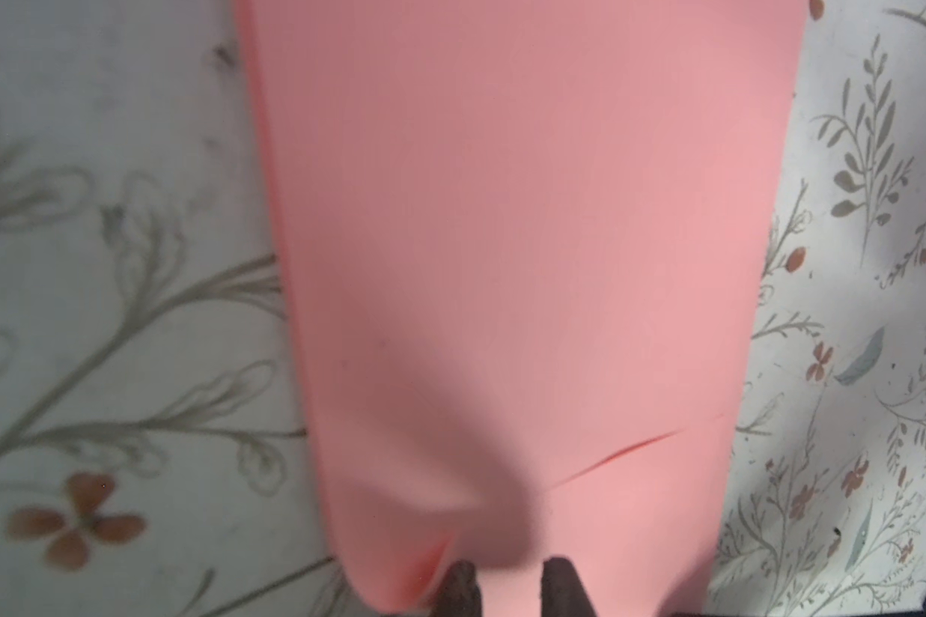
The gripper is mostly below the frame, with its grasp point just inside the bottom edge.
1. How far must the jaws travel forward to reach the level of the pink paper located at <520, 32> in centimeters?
Approximately 2.0 centimetres
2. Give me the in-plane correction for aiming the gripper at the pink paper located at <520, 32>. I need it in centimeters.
Right 0.2 centimetres / up 8.8 centimetres
